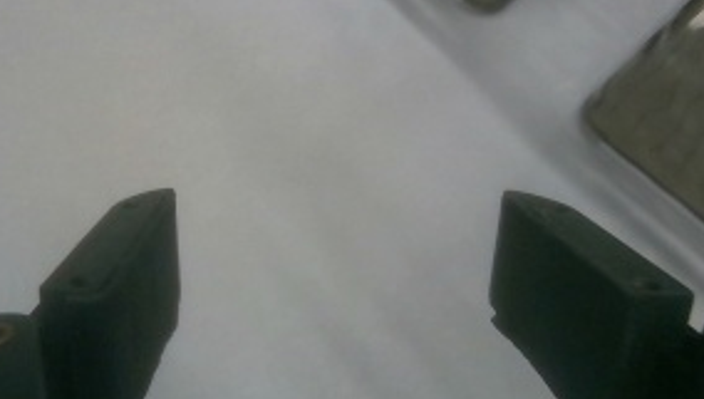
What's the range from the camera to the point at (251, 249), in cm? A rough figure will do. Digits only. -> 19
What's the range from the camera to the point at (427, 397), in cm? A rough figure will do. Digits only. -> 18
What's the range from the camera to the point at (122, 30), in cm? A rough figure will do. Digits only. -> 21
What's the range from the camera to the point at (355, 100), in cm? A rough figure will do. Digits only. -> 21
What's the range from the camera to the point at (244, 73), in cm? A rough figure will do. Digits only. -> 21
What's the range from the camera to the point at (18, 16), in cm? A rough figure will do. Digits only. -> 21
